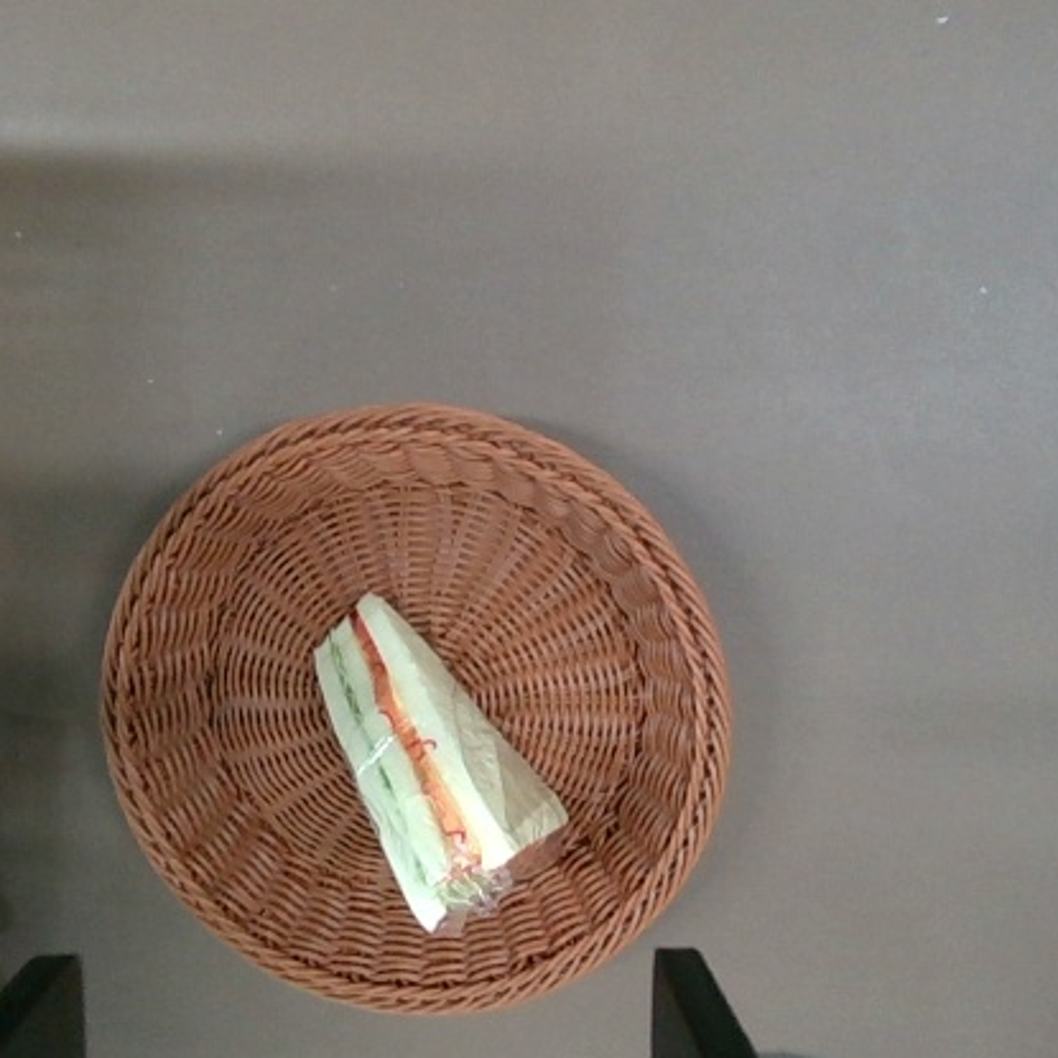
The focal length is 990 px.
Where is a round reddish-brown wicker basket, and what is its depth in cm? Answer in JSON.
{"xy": [557, 597], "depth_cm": 47.6}
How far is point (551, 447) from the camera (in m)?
0.42
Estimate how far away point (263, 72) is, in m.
0.46
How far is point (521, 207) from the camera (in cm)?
46.4
